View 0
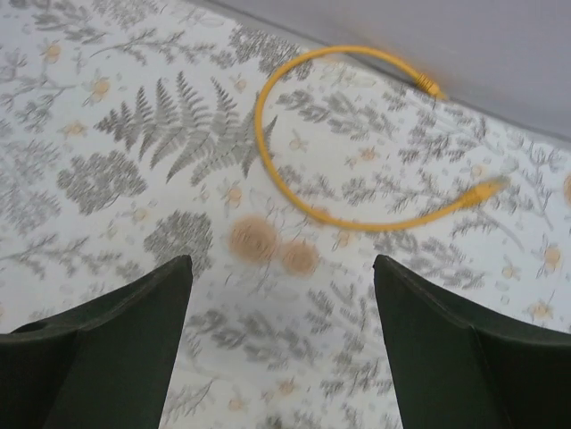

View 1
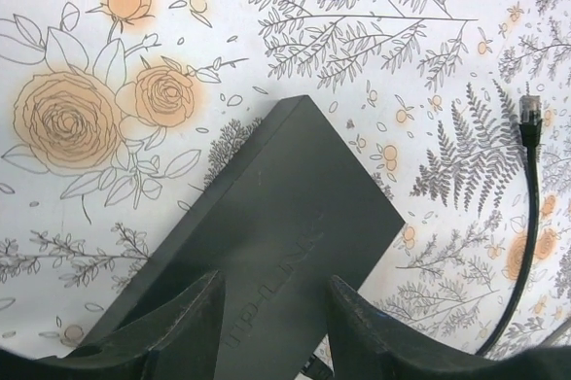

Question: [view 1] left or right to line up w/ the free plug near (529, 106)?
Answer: right

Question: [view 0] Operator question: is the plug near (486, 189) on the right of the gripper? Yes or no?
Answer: yes

